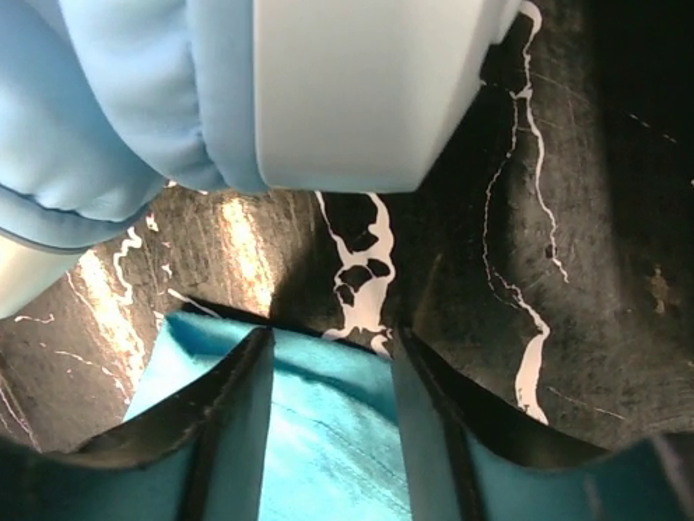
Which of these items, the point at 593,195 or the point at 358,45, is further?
the point at 593,195

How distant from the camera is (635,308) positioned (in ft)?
0.463

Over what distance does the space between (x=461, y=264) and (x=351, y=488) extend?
70 mm

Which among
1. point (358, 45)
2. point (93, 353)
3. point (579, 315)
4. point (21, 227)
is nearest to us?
point (358, 45)

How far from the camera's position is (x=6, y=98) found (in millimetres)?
63

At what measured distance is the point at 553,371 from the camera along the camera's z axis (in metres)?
0.150

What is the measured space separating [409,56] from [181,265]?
114 mm

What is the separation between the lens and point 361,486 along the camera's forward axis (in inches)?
5.94

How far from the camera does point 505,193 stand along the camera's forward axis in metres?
0.134

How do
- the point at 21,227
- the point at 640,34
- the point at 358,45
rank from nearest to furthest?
the point at 358,45
the point at 21,227
the point at 640,34

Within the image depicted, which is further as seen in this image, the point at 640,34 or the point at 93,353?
the point at 93,353

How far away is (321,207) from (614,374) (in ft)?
0.299

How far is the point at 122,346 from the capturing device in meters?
0.163

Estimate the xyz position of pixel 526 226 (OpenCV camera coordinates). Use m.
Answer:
(0.045, -0.008, 0.137)

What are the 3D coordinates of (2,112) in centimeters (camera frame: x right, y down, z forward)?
(-4.1, -1.7, 6.3)

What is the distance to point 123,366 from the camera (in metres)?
0.165

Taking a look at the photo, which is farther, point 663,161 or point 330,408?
point 330,408

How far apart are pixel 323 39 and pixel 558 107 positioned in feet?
0.304

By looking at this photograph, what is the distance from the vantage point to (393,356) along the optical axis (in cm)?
12.0

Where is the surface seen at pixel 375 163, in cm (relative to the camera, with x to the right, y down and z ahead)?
(0.3, -1.1, 6.1)

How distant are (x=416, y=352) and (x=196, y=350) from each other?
0.064 m

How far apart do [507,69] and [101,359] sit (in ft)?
0.457

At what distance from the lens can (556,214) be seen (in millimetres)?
135
